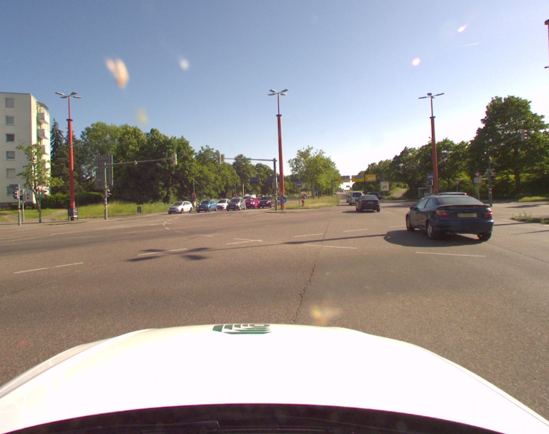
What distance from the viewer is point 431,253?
29.6ft

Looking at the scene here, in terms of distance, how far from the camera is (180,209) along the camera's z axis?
135ft

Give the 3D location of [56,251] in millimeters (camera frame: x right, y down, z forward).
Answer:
(-6716, 1053, 10109)

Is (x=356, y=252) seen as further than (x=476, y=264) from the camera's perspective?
Yes

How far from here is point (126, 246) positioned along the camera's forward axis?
1058 cm

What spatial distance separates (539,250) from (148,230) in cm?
1446

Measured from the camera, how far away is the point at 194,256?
28.9 ft

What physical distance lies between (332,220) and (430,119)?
2848 centimetres

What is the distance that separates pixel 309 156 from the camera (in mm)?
72412

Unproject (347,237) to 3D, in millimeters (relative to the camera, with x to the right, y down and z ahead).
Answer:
(2412, 654, 12406)

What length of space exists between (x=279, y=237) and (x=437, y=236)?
193 inches

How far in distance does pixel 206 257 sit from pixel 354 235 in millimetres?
6263

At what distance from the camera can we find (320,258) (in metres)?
8.28

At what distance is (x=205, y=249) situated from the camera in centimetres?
990

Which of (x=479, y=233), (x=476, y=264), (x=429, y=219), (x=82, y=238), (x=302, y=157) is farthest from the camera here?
(x=302, y=157)

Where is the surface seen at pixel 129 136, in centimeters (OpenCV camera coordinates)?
(-3115, -1670, 7024)

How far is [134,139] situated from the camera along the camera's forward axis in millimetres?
70655

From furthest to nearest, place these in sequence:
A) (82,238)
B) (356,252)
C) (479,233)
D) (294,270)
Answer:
(82,238) → (479,233) → (356,252) → (294,270)

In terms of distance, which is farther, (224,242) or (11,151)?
(11,151)

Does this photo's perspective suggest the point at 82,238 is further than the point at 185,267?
Yes

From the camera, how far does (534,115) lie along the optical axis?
163 feet

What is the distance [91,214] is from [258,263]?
40132mm

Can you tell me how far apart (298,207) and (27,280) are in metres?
33.5
